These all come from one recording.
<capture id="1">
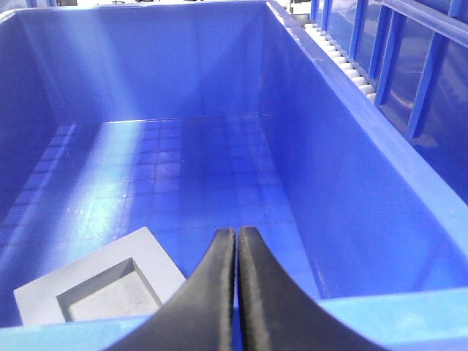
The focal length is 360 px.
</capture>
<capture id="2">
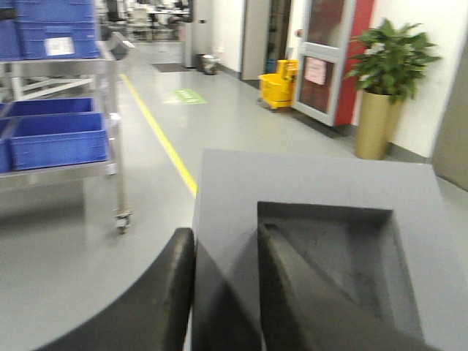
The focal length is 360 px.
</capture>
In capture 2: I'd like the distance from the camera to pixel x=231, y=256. Maybe 11.6 centimeters.
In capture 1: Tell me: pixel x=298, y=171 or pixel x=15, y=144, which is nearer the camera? pixel x=298, y=171
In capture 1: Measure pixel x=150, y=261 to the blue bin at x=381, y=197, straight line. About 15.4 centimeters, straight-line.
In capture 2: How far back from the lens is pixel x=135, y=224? 202.5 centimeters or so.
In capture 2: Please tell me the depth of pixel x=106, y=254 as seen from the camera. The depth is 178.7 centimeters.
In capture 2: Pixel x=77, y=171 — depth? About 177.8 centimeters.
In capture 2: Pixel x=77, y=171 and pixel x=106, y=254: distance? That's roughly 42.8 centimeters.
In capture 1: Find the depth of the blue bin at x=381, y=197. Approximately 20.2 centimeters.
